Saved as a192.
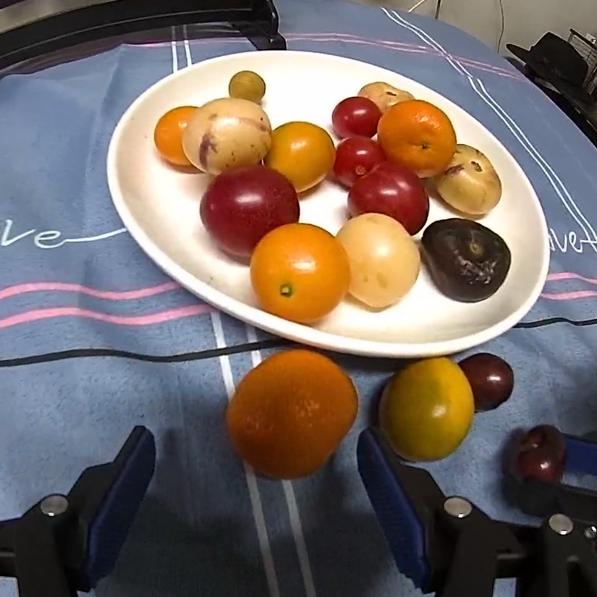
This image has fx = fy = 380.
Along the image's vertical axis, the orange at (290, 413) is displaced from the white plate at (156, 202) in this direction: down.
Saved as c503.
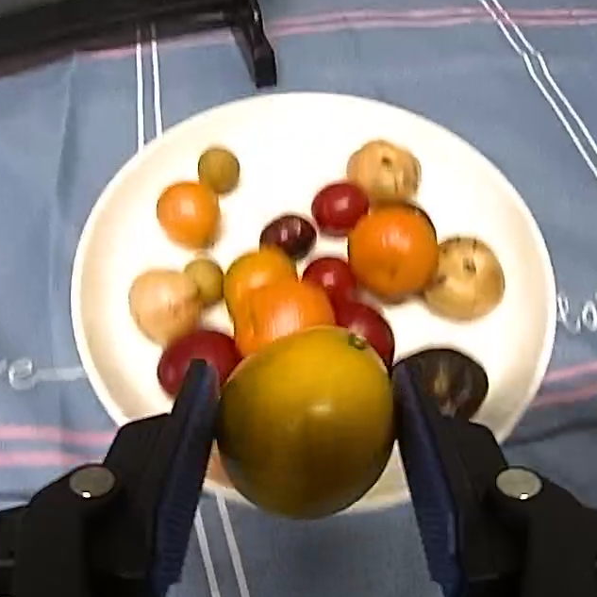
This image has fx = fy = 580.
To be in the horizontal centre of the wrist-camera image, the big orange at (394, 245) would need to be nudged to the left.
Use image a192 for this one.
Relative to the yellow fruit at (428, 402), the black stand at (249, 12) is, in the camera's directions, 67mm to the left, 356mm up and 165mm forward.
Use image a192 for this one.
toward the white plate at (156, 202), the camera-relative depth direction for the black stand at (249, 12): closer
